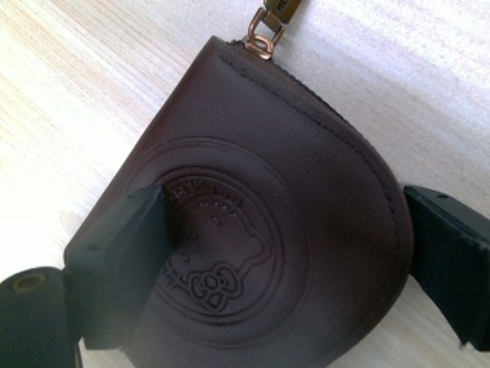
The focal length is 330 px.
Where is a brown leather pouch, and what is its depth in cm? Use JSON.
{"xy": [282, 276], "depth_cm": 8.0}
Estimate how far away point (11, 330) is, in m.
0.051
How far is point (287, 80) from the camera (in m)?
0.072
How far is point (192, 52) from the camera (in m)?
0.113
